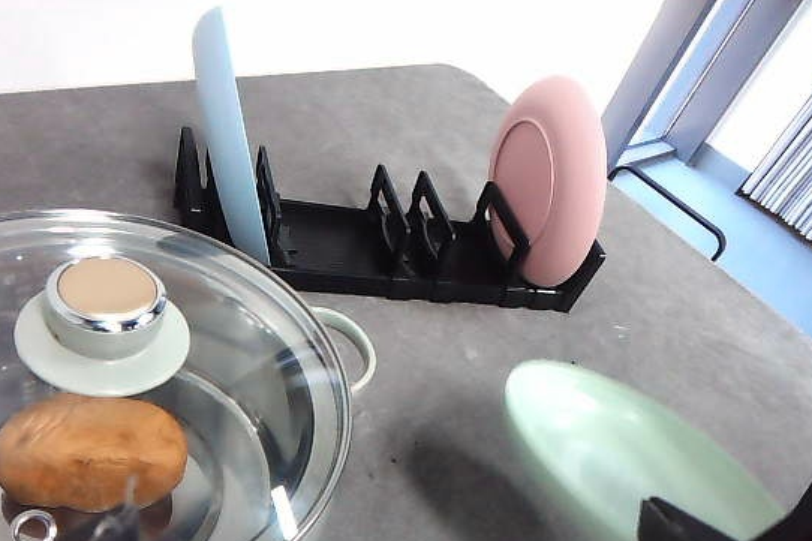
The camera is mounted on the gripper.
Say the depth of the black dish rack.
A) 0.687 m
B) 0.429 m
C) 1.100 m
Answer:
A
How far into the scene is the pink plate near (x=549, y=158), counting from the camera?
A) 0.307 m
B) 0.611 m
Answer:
B
